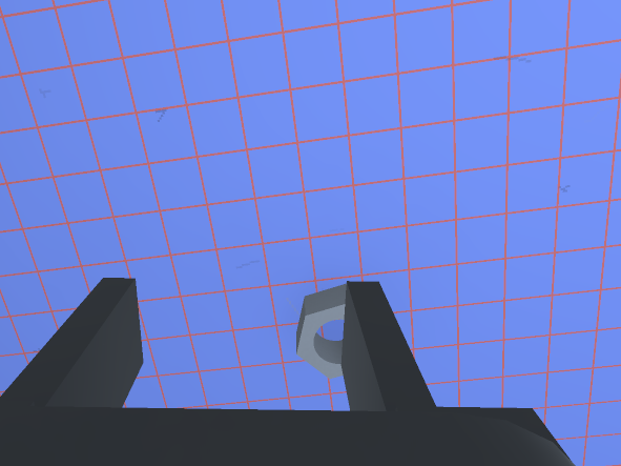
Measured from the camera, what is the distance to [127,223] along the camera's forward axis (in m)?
0.11

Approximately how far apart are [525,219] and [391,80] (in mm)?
47

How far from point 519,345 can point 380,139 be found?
6.8 centimetres

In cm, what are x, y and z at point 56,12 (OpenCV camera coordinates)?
(-5.4, -4.7, 9.6)

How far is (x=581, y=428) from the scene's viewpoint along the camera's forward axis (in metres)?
0.14

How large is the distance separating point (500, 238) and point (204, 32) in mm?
84

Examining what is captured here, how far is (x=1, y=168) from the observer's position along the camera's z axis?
0.11 meters

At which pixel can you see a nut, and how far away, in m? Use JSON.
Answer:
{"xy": [309, 323], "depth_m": 0.113}

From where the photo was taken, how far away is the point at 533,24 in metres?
0.10

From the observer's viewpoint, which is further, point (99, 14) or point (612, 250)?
point (612, 250)

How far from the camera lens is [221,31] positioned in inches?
3.89

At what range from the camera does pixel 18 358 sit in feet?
0.41

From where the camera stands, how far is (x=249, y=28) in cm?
9.9

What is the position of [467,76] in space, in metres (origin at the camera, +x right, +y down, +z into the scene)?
(0.034, -0.034, 0.104)

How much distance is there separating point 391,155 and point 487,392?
74mm

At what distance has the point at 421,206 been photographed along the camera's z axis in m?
0.11
